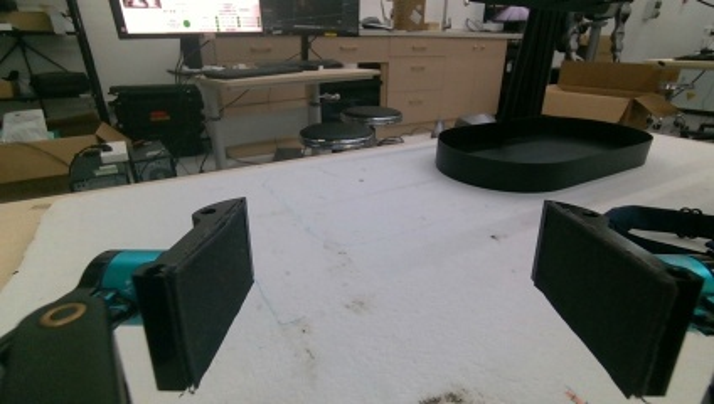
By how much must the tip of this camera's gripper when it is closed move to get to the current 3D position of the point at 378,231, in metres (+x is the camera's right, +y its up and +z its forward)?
(0.007, -0.015, 0.174)

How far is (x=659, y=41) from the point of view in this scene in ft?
10.83

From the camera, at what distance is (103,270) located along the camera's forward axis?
2.93 inches

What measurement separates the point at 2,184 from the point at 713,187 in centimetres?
277.0

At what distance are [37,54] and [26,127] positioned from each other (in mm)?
764

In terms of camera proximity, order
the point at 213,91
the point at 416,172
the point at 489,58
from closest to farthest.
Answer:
the point at 416,172 → the point at 213,91 → the point at 489,58

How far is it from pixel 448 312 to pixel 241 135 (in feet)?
6.08

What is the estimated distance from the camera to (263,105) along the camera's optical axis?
2412 mm

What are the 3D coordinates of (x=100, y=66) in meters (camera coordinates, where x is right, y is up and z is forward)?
(-1.825, 0.965, 2.573)

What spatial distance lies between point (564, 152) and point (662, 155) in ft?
0.41

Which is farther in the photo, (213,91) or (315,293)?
(213,91)

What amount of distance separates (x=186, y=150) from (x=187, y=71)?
1.10 metres

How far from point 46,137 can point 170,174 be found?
108.2cm

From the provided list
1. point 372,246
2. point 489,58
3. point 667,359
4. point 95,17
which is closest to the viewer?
point 667,359

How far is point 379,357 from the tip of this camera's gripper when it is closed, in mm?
89

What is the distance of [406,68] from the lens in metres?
2.69

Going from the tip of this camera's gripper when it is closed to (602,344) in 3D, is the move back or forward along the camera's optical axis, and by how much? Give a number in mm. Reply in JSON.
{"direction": "back", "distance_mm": 38}

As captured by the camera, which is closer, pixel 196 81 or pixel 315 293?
pixel 315 293

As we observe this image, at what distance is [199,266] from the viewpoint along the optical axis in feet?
0.24

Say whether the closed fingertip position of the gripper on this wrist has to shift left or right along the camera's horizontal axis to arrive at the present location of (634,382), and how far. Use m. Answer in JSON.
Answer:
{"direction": "right", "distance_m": 0.041}

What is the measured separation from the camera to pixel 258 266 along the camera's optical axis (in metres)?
0.24

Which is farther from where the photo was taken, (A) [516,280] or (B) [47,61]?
(B) [47,61]

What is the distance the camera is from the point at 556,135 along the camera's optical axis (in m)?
0.55

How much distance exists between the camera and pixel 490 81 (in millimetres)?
3103

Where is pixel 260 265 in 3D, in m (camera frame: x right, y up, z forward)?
(-0.065, -0.042, 0.243)

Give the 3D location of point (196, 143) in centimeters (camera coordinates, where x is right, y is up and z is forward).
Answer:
(-111.6, 40.4, 252.5)

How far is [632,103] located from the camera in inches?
78.86
